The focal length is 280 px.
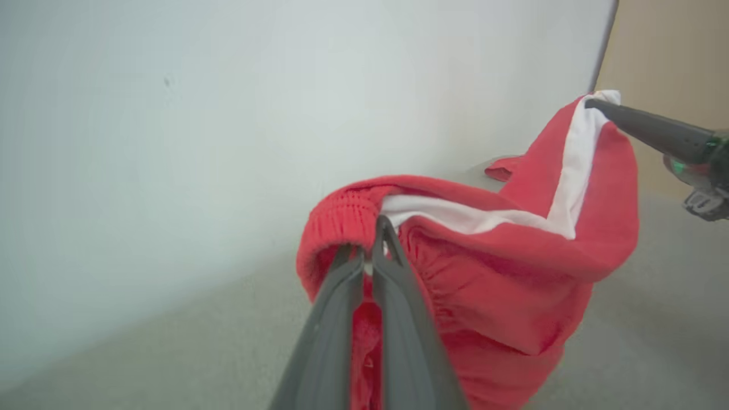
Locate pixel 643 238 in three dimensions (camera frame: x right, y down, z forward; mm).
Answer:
(442, 35, 417)

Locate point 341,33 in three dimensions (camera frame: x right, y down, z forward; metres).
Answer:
(-0.039, -0.331, 0.495)

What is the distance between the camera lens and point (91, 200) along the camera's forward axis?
0.39 meters

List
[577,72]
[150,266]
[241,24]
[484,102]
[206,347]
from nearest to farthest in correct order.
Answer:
[206,347]
[241,24]
[150,266]
[484,102]
[577,72]

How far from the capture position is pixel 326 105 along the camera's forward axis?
1.757ft

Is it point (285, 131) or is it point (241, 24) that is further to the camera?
point (285, 131)

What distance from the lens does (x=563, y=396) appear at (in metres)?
0.23

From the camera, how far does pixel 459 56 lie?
2.196 ft

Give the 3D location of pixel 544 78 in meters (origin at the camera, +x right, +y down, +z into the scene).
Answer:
(0.602, -0.458, 0.899)

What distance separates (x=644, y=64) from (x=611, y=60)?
107 millimetres

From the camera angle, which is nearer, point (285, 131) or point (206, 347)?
point (206, 347)

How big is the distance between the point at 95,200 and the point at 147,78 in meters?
0.20

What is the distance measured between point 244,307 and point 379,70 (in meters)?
0.51

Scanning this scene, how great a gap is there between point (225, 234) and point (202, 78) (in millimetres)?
272

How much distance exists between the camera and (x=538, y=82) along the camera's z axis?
0.89m

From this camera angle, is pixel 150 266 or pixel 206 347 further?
pixel 150 266

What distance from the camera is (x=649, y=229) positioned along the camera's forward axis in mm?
437

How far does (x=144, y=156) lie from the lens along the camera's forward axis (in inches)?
16.09

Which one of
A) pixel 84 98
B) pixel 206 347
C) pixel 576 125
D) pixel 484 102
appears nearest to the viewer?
pixel 576 125

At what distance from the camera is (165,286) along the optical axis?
19.28 inches

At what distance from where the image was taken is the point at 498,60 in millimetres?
747

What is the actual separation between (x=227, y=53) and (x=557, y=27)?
0.97 meters

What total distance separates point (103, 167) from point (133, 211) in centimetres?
7.7
